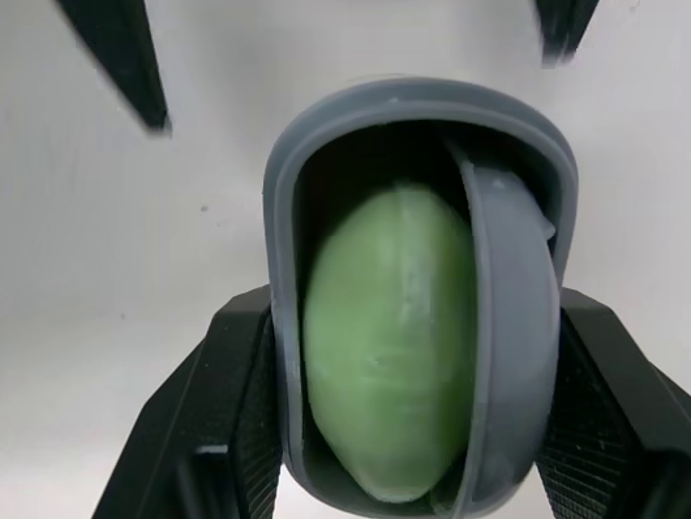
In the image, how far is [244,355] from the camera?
0.211ft

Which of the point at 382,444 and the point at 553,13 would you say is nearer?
the point at 382,444

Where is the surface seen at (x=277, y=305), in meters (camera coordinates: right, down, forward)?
(-0.009, 0.006, 0.068)

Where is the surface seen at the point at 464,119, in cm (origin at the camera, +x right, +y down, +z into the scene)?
(1.4, -1.7, 6.0)

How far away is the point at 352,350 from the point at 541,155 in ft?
0.128

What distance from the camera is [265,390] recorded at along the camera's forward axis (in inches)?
2.60

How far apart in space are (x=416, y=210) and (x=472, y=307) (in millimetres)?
13

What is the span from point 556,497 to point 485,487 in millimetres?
17

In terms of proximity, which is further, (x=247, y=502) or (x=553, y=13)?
(x=553, y=13)

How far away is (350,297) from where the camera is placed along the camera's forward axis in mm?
61

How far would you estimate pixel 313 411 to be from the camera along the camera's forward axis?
2.66 inches

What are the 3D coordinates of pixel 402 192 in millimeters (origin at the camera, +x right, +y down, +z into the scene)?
(7, -8, 61)

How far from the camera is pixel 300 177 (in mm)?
67

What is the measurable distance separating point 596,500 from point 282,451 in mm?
41

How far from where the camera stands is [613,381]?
0.060 m

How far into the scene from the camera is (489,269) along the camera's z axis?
0.057 metres

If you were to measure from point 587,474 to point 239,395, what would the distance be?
0.144ft

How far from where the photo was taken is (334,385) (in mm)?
62

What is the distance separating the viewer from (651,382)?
0.060 metres
